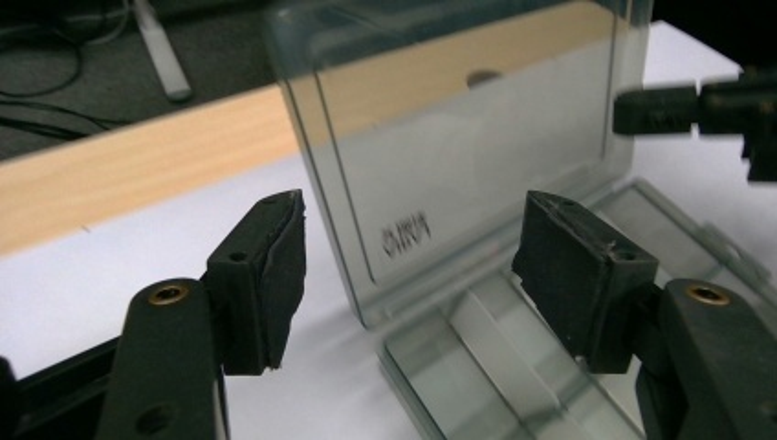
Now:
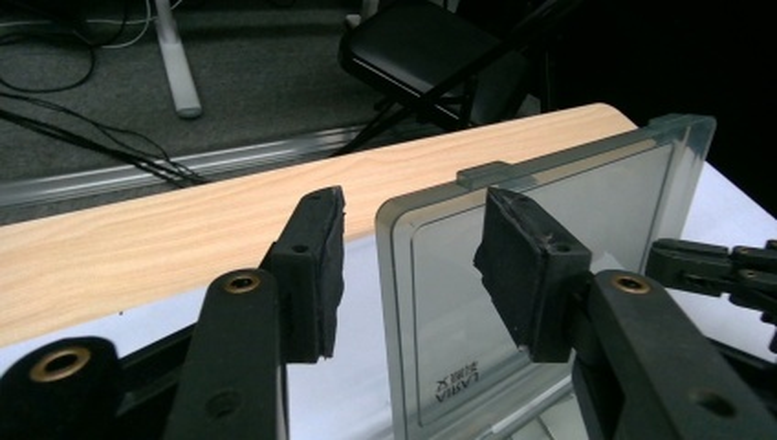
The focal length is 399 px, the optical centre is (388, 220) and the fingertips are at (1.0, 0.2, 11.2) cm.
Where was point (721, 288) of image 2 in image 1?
[688, 121]
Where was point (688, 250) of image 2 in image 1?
[649, 91]
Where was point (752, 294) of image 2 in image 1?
[721, 119]
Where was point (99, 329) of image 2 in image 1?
[68, 250]
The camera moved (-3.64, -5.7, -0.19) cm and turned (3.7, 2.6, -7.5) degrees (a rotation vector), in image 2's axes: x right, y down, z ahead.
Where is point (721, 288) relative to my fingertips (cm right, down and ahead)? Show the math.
In image 1: (688, 121)
Lens distortion: small
Corrected for the turn = (688, 121) rotated by (-3.7, -2.6, 7.5) degrees = (666, 188)
Disparity in y = 188 - 288 = -100 px
Pixels from centre = 188 - 220 = -32 px
Depth = (focal length · move down - pixels from centre · move ahead) / disparity = (399 · (-5.7) - (-32) · (-0.19)) / (-100) = (-2274.3 - 6.08) / (-100) = -2280.38 / (-100) = 22.8 cm
Right of the camera ≈ 19.2 cm
Down from the camera ≈ 4.0 cm
Offset = (right, down, depth) - fingertips = (19.2, 4.0, 22.8) - (1.0, 0.2, 11.2) = (18.2, 3.8, 11.6) cm
Would closing now pinch that exact spot? no
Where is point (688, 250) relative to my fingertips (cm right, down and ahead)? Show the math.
In image 1: (649, 91)
Lens distortion: small
Corrected for the turn = (649, 91) rotated by (-3.7, -2.6, 7.5) degrees = (632, 154)
Disparity in y = 154 - 250 = -96 px
Pixels from centre = 154 - 220 = -66 px
Depth = (focal length · move down - pixels from centre · move ahead) / disparity = (399 · (-5.7) - (-66) · (-0.19)) / (-96) = (-2274.3 - 12.54) / (-96) = -2286.84 / (-96) = 23.8 cm
Right of the camera ≈ 18.1 cm
Down from the camera ≈ 1.8 cm
Offset = (right, down, depth) - fingertips = (18.1, 1.8, 23.8) - (1.0, 0.2, 11.2) = (17.1, 1.6, 12.6) cm
Would closing now pinch that exact spot? no
